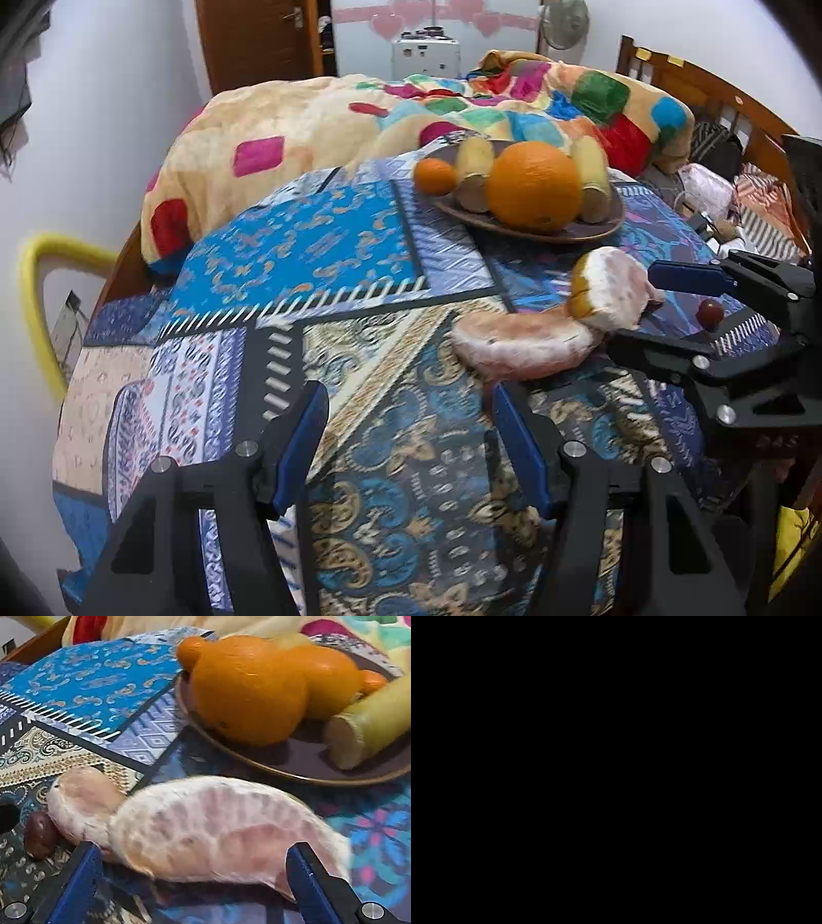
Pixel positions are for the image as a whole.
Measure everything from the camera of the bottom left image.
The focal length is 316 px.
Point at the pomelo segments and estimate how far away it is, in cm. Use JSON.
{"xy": [232, 835], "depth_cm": 12.6}
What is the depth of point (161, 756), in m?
0.203
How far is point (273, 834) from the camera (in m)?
0.129
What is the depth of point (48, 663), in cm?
32.6
